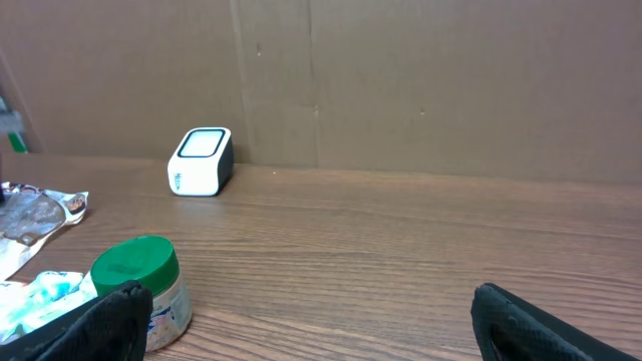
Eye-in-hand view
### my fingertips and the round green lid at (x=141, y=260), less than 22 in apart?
yes

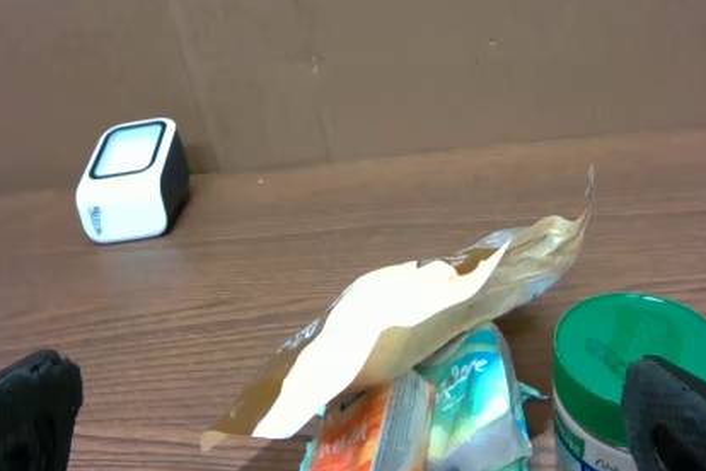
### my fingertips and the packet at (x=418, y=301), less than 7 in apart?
yes

